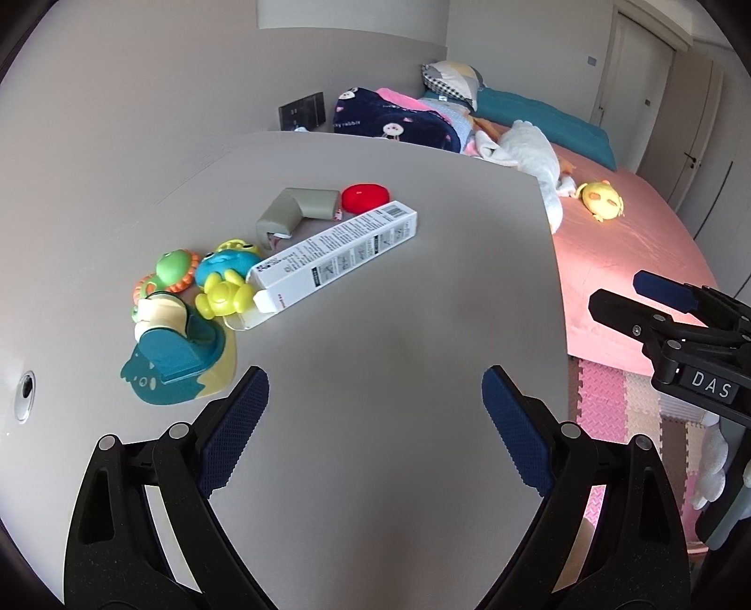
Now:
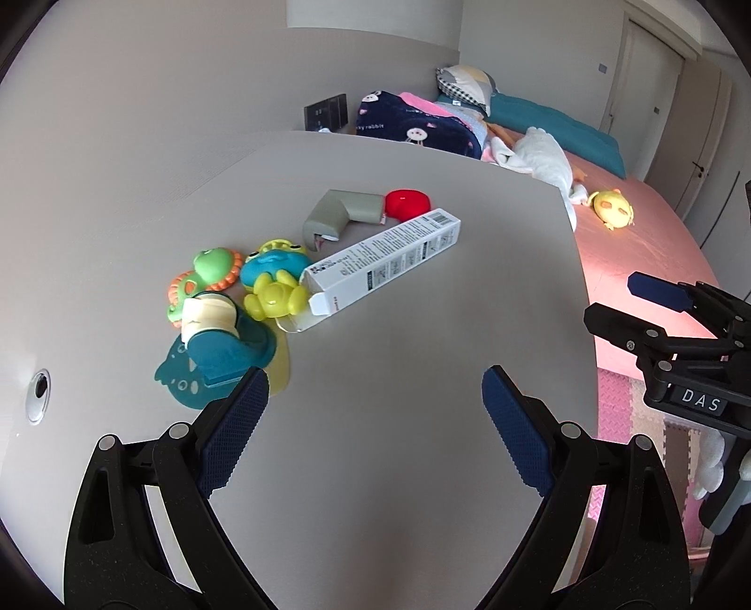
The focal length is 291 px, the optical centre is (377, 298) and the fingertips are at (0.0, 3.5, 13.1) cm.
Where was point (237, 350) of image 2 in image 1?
[186, 348]
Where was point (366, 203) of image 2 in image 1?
[320, 199]
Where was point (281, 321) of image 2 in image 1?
[229, 319]
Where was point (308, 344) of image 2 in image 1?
[256, 342]
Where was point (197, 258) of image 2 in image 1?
[159, 261]
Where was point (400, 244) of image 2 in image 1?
[347, 238]
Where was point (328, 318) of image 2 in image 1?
[276, 315]
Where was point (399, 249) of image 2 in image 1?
[346, 244]
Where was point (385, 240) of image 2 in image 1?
[332, 235]
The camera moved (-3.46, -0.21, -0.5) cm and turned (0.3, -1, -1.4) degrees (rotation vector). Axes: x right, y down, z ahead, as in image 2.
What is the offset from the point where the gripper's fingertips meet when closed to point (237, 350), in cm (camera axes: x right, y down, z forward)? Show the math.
In image 1: (186, 348)
Lens distortion: too large to triangulate
Depth by eye ≈ 15.6 cm
Right of the camera ≈ -8.3 cm
Down from the camera ≈ 3.1 cm
Offset = (right, down, depth) − fingertips = (-8.3, 3.1, 15.6) − (0.0, 3.5, 13.1) = (-8.3, -0.4, 2.5) cm
Between the fingers? no
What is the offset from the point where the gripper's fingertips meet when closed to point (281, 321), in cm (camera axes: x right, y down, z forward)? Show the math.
In image 1: (229, 319)
Lens distortion: too large to triangulate
Depth by eye ≈ 19.0 cm
Right of the camera ≈ -6.5 cm
Down from the camera ≈ 1.5 cm
Offset = (right, down, depth) − fingertips = (-6.5, 1.5, 19.0) − (0.0, 3.5, 13.1) = (-6.5, -2.0, 5.9) cm
Between the fingers? no
